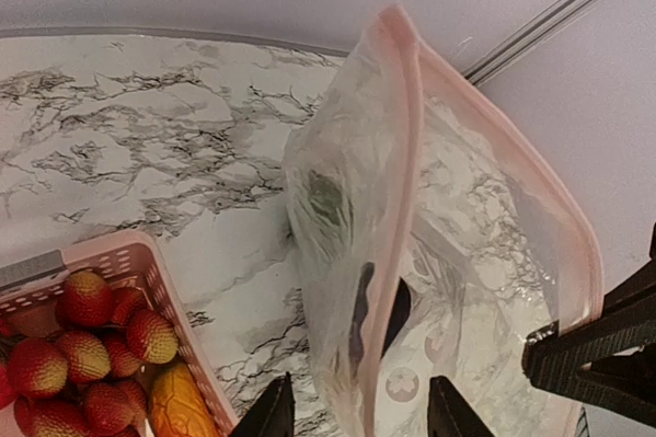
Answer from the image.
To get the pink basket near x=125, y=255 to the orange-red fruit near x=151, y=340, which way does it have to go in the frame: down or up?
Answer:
Down
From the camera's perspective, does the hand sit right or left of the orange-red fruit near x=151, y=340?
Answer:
Right
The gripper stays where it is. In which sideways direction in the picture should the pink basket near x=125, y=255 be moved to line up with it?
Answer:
Right
